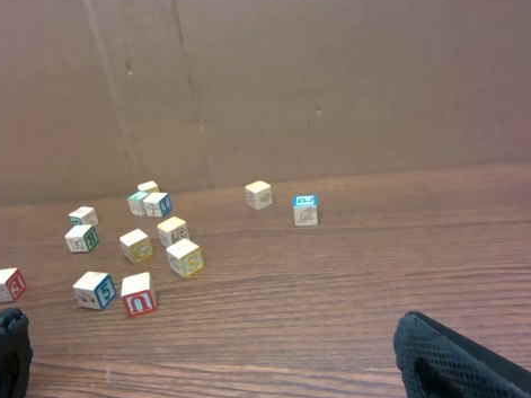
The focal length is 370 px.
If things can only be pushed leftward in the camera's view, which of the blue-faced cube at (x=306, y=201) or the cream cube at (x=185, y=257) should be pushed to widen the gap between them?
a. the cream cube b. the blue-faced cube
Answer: a
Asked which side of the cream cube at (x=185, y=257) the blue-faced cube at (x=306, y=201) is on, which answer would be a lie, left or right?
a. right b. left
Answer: b
